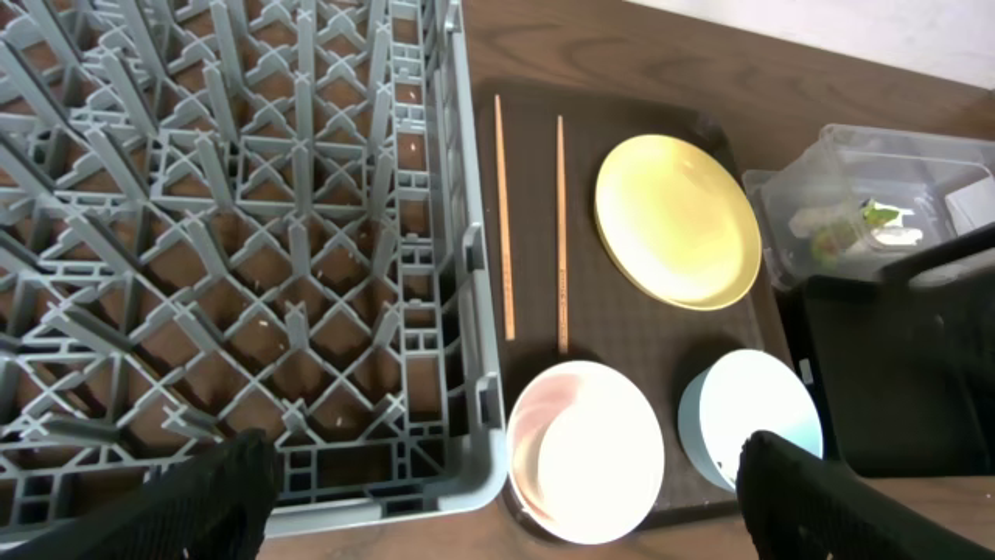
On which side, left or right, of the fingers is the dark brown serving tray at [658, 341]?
right
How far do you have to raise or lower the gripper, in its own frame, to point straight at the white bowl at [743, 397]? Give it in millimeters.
214 mm down
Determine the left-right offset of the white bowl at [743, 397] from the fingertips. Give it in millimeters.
214 mm to the right
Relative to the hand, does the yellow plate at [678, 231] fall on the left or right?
right
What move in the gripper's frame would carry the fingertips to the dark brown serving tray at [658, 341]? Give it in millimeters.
140 mm to the right / 174 mm down / 310 mm forward
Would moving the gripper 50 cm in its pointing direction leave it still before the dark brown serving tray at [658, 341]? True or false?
false
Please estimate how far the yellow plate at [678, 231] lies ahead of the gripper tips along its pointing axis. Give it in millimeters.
398 mm
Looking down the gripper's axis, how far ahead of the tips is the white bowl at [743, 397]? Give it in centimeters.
28 cm
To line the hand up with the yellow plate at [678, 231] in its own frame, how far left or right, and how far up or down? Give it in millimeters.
175 mm to the right / 103 mm down
